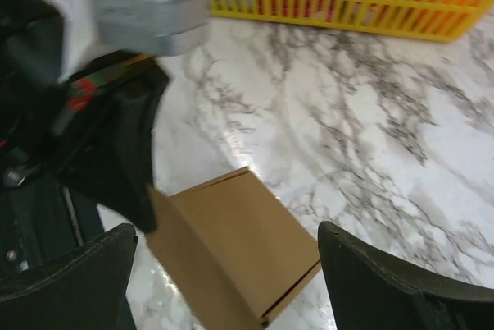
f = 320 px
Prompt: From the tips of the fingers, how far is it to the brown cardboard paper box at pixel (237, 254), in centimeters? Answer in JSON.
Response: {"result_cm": 8.6}

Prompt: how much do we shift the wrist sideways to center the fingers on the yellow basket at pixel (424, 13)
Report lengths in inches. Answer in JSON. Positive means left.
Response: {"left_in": -9.0}

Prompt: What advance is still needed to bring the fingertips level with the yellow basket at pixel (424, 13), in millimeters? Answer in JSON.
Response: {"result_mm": 317}

